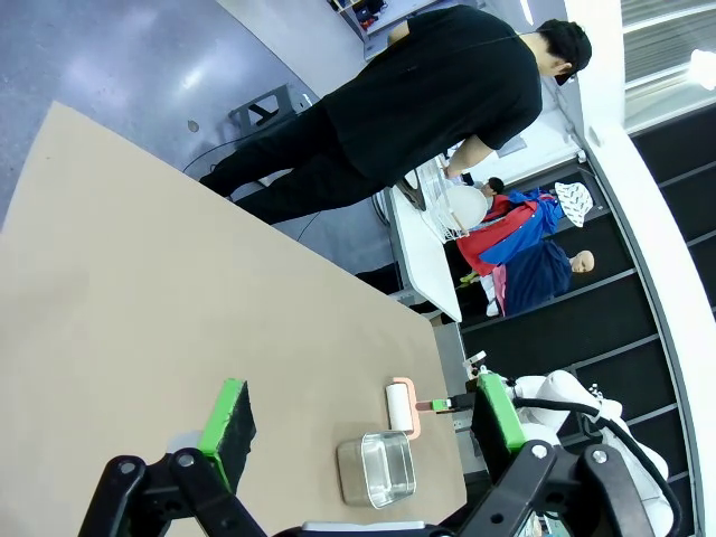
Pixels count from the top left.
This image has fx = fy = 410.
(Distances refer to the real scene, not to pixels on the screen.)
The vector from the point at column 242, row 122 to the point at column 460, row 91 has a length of 1.69 metres.
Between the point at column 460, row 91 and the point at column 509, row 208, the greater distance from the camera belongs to the point at column 509, row 208.
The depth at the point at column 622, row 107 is 3.43 metres.
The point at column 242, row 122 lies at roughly 2.29 metres from the camera.
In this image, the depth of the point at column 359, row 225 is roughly 3.21 metres.
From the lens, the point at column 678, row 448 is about 3.12 metres away.
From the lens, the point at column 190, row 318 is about 0.46 metres away.
